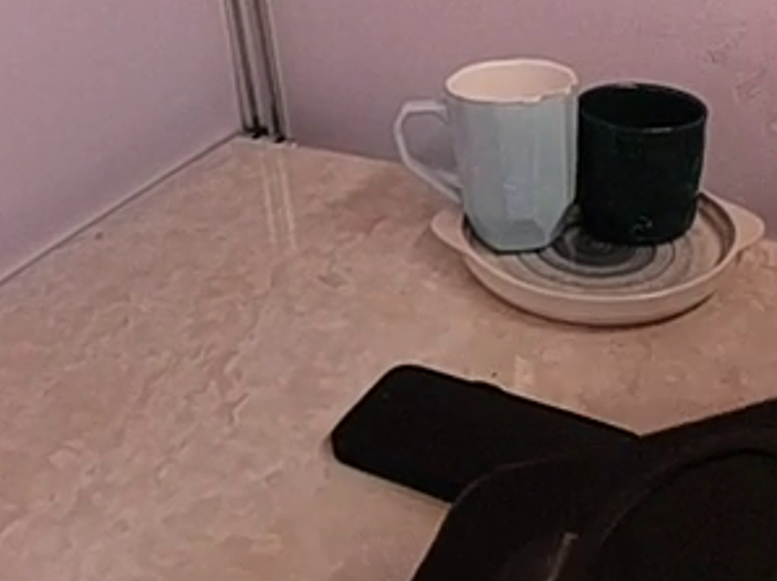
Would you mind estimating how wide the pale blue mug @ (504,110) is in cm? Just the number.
11.1

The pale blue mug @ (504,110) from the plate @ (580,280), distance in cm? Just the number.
11.8

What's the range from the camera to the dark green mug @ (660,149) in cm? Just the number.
54.0

